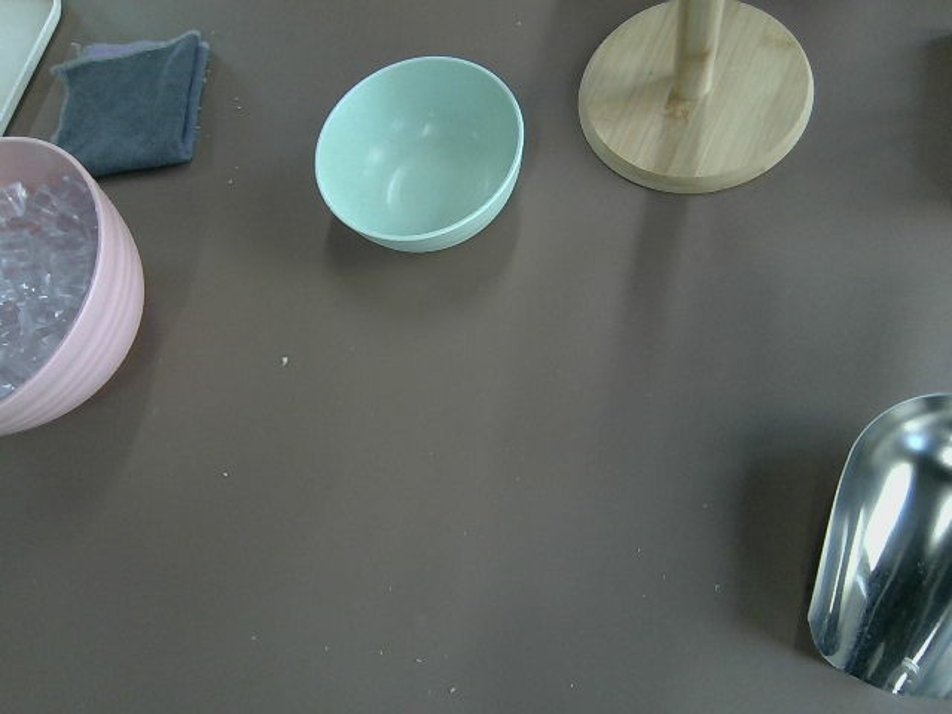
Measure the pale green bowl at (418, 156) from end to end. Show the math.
Actual size ≈ 13.1 cm
Edges: (316, 153), (521, 153)
Size in pixels = 521 − 316 = 205 px
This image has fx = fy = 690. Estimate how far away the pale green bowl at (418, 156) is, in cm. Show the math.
Depth = focal length × actual size / size in pixels = 690 × 13.1 / 205 = 44.1 cm
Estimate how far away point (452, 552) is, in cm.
39.8
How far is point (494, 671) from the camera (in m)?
0.373
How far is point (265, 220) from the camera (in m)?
0.501
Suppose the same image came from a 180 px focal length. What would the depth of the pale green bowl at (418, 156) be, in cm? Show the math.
Depth = focal length × actual size / size in pixels = 180 × 13.1 / 205 = 11.5 cm
